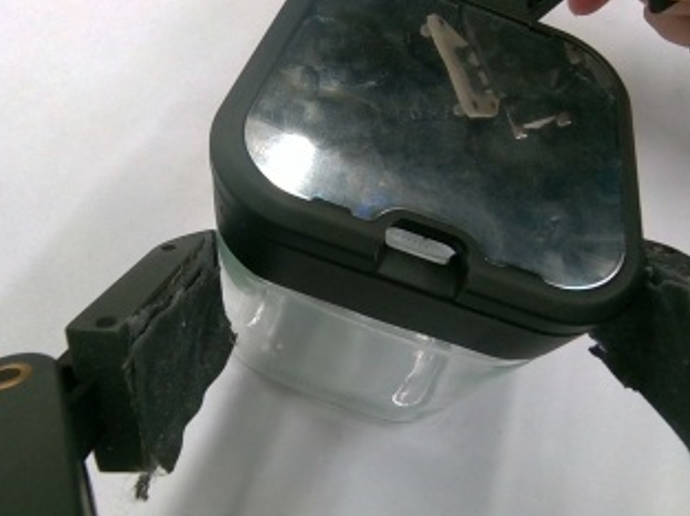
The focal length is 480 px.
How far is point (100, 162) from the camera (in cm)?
16.5
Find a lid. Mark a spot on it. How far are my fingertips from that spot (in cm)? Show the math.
Where the fingertips would meet: at (402, 260), depth: about 11.2 cm
Lid: at (426, 113), depth: about 9.0 cm
Forward = object depth - fingertip depth = 9.0 - 11.2 = -2.2 cm
Right of the fingertips: about 0.3 cm
Down from the fingertips: about -2.8 cm
Total distance = sqrt(forward^2 + right^2 + down^2) = sqrt((-2.2)^2 + 0.3^2 + (-2.8)^2) = 3.6 cm
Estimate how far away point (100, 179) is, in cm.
16.2
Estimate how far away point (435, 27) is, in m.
0.105
